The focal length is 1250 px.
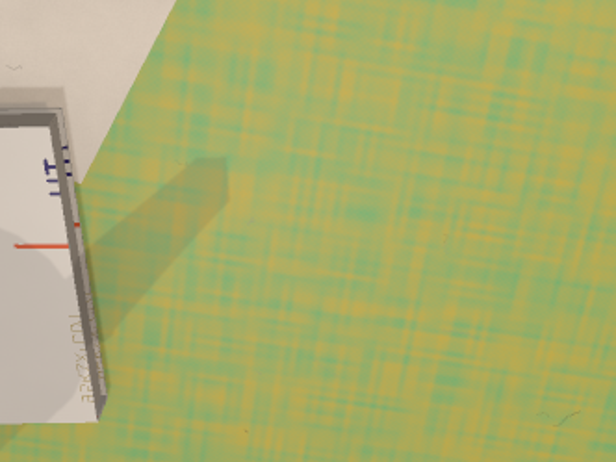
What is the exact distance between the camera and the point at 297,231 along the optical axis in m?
0.470

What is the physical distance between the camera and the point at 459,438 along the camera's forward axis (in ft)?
1.672

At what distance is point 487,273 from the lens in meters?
0.472

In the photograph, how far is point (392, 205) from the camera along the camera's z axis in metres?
0.461
